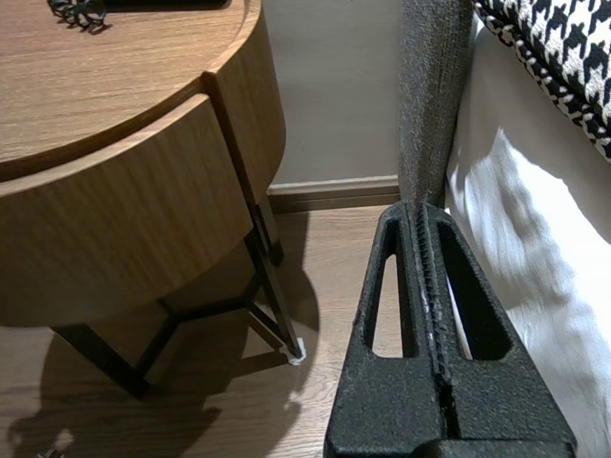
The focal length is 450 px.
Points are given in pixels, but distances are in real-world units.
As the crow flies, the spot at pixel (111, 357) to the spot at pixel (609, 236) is 71 cm.
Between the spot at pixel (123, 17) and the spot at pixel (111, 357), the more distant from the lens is the spot at pixel (111, 357).
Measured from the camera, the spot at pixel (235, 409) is 80 cm away.
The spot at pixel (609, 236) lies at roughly 24 cm from the camera.
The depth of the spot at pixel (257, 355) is 86 cm.
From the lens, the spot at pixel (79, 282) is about 39 cm away.
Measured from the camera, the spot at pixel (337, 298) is 91 cm away.
